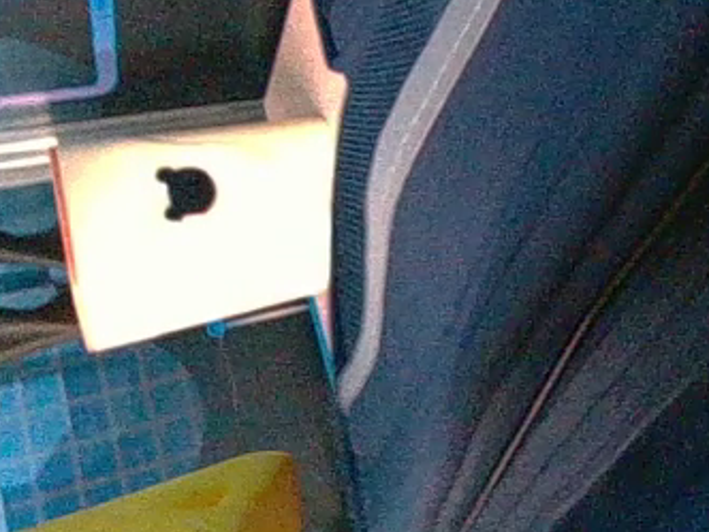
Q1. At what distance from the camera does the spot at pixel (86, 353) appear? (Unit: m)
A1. Estimated at 0.85 m.

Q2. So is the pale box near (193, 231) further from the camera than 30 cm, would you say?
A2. Yes

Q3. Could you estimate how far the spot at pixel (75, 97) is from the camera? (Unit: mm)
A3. About 828 mm.

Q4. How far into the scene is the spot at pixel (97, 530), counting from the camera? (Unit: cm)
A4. I'd estimate 8 cm.

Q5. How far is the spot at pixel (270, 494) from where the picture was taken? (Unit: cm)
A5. 9 cm from the camera.

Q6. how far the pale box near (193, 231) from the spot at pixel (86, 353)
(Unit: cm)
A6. Best guess: 30 cm.

